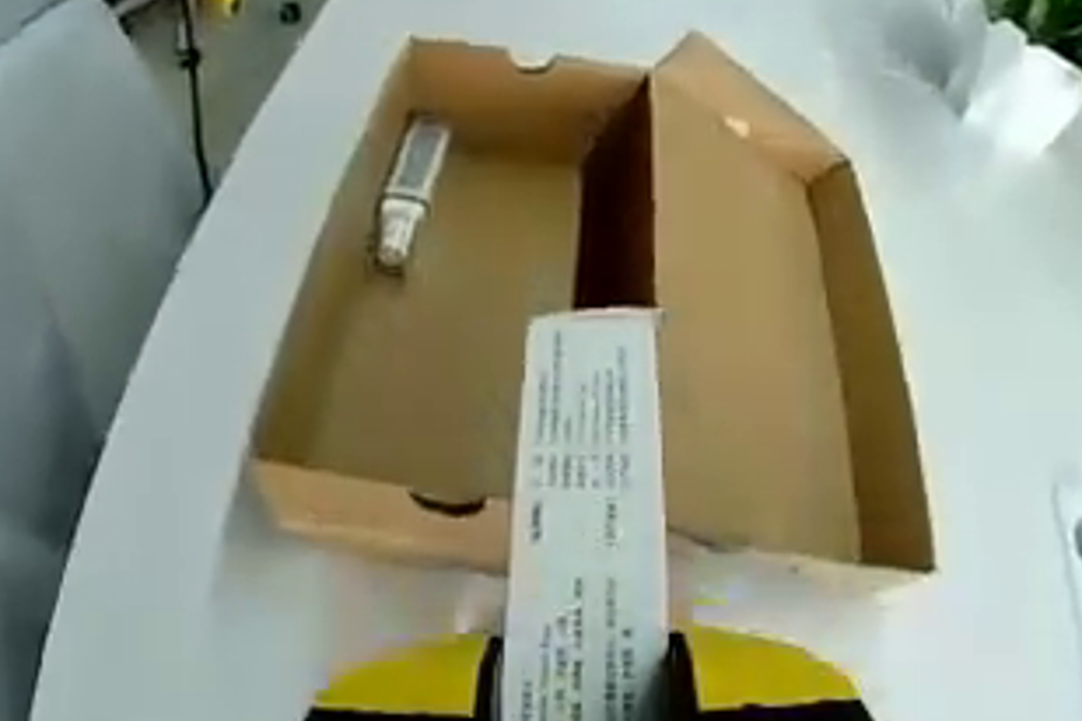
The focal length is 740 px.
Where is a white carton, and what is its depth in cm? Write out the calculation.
Position in the image: (586, 621)
Edge pixels: (509, 603), (667, 603)
Apparent span = 667 - 509 = 158 px
True span ≈ 2.6 cm
Distance from the camera = focal length * true span / apparent span = 740 * 2.6 / 158 = 12.2 cm
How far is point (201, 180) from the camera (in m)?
0.45
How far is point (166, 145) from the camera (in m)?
0.41
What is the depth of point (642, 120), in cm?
43.1
